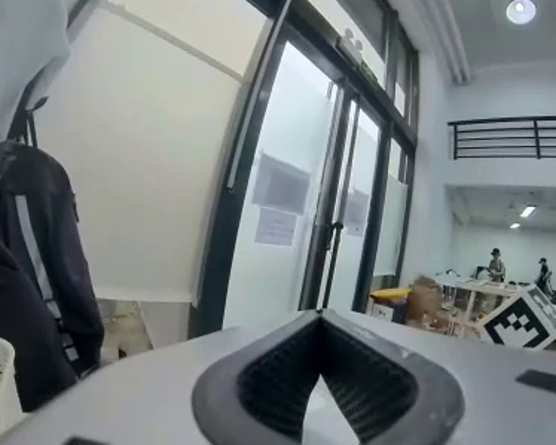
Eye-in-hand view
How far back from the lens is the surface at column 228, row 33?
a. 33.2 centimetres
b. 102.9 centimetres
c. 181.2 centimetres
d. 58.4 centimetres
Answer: b
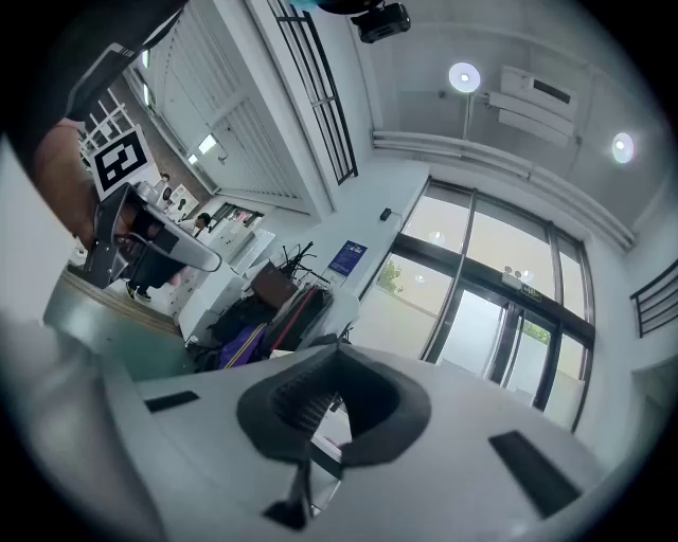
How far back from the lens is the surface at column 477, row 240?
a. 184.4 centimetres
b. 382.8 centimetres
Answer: a
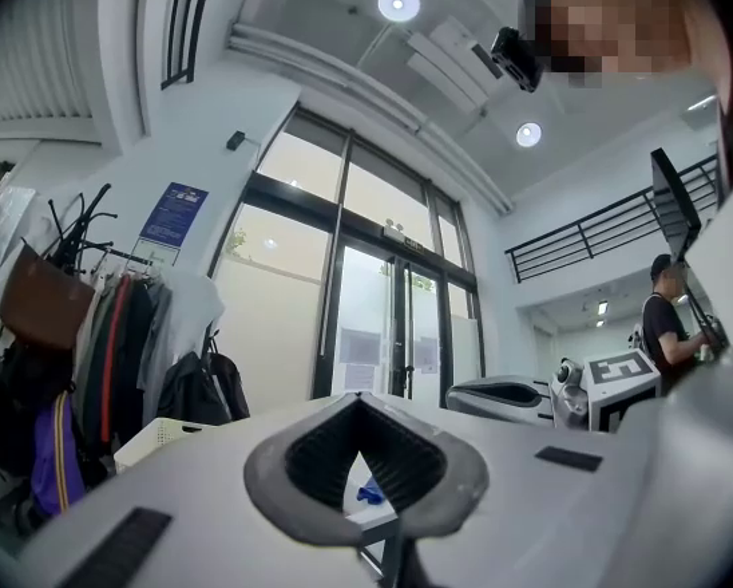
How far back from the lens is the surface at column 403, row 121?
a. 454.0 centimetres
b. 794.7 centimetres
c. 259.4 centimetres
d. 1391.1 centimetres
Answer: c
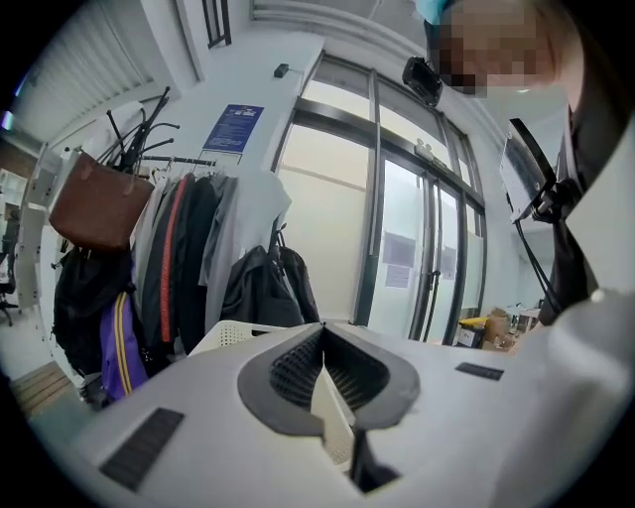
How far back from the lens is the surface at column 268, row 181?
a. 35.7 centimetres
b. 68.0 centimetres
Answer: b
